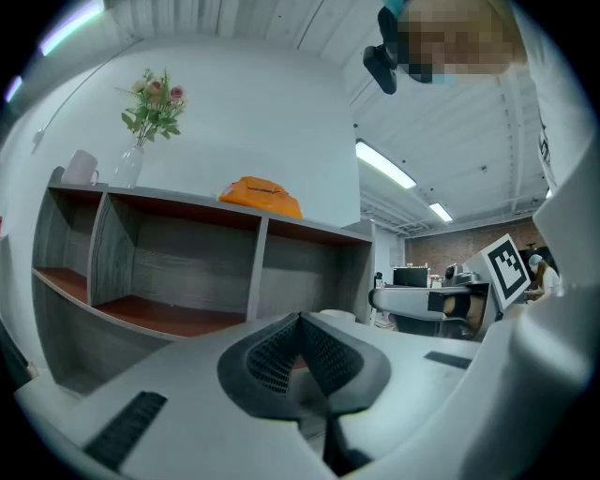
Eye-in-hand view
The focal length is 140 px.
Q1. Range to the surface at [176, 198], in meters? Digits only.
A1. 0.180

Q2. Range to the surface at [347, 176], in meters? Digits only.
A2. 0.508

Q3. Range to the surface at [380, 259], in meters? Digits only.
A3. 4.435

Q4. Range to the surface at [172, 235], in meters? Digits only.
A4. 0.266

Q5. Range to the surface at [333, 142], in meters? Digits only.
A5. 0.512

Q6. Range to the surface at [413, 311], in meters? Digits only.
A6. 0.106

